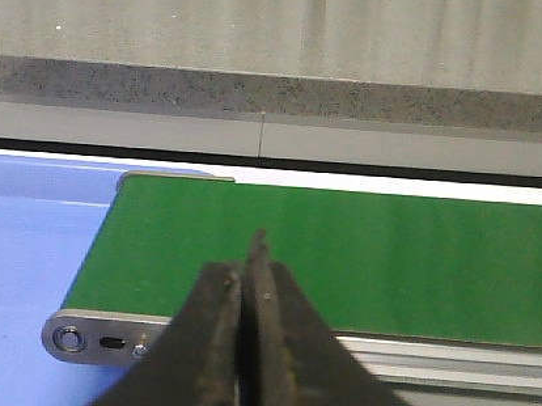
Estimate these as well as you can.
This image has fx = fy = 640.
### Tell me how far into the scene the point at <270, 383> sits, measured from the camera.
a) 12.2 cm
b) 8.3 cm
b) 8.3 cm

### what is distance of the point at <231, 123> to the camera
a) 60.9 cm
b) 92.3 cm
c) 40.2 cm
a) 60.9 cm

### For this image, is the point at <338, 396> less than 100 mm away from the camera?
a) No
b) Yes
b) Yes

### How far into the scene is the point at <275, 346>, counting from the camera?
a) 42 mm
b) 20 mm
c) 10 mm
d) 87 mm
d) 87 mm

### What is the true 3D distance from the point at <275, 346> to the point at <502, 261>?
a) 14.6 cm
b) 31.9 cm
b) 31.9 cm

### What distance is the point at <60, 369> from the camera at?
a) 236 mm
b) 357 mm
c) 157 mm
b) 357 mm

